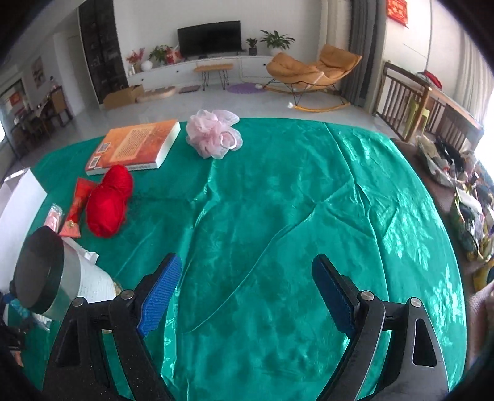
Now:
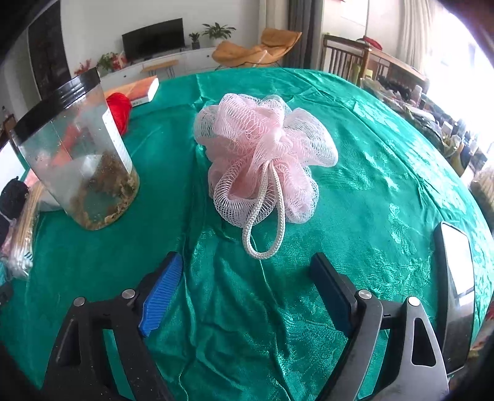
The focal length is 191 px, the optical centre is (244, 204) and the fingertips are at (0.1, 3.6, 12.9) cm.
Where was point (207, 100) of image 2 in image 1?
[209, 195]
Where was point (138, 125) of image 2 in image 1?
[137, 213]
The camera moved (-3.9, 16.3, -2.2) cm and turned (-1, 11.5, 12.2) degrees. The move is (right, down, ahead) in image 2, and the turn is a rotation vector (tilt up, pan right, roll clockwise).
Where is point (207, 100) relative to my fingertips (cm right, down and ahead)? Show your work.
Same point in image 1: (209, 195)
Lens distortion: too large to triangulate
Depth by eye ≈ 26.4 cm
Right of the camera ≈ -5.8 cm
Down from the camera ≈ -16.4 cm
From the fingertips = (right, down, depth) - fingertips = (-5.8, -16.4, 26.4) - (0.1, 3.6, 12.9) = (-5.9, -20.0, 13.5) cm
Between the fingers? no
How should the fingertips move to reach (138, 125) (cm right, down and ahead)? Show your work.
Same point in image 1: (137, 213)
Lens distortion: too large to triangulate
Depth by eye ≈ 23.0 cm
Right of the camera ≈ -15.5 cm
Down from the camera ≈ -11.6 cm
From the fingertips = (right, down, depth) - fingertips = (-15.5, -11.6, 23.0) - (0.1, 3.6, 12.9) = (-15.6, -15.2, 10.1) cm
Between the fingers? no
